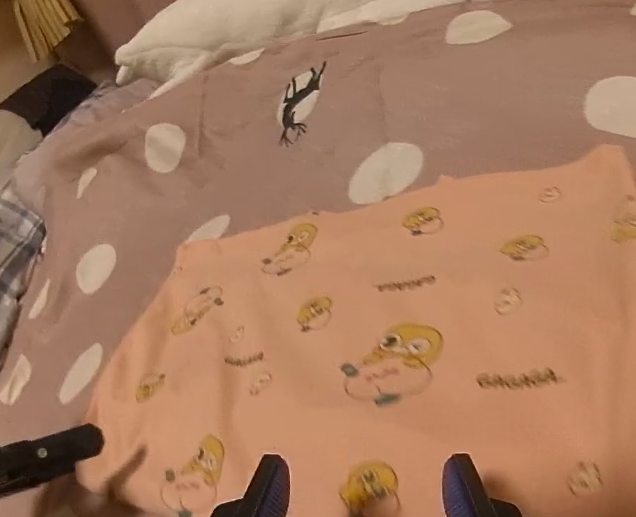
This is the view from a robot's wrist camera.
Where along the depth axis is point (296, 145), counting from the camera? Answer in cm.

45.6 cm

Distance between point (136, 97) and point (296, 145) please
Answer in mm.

835 mm

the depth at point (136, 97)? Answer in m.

1.064 m

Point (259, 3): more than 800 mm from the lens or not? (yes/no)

No

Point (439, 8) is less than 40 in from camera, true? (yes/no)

Yes

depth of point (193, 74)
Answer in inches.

23.8 in

